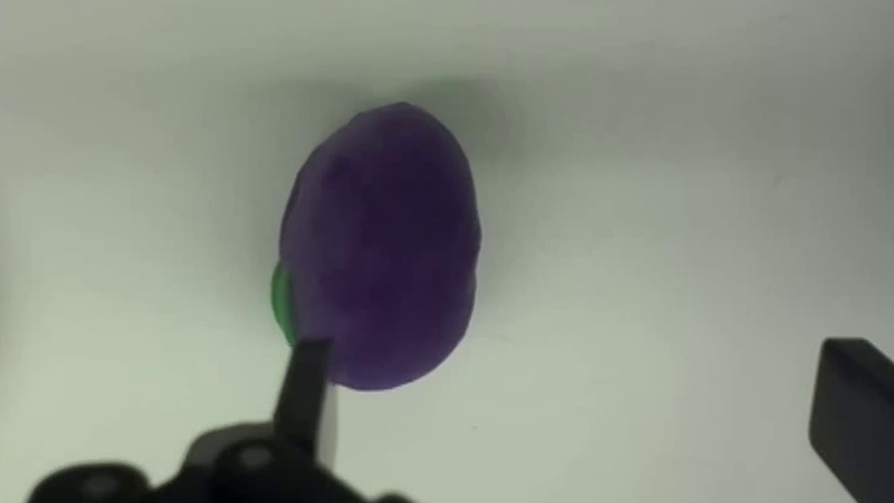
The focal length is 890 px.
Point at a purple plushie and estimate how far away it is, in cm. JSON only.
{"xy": [378, 227], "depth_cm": 25.0}
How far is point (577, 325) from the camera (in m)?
0.323
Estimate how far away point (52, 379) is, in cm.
31.9
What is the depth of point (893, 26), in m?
0.309
